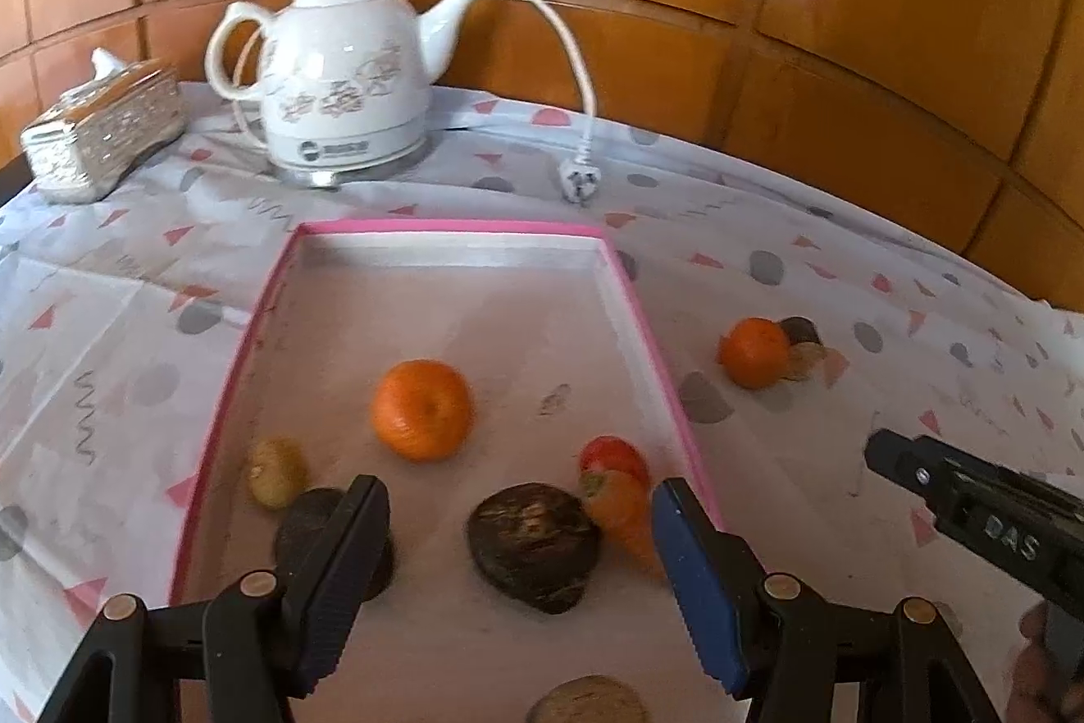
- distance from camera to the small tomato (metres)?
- 0.185 m
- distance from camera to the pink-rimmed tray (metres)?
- 0.240 m
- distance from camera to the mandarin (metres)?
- 0.185 m
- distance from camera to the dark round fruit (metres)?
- 0.156 m
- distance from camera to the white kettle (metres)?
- 0.320 m
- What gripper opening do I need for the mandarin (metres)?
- 0.040 m
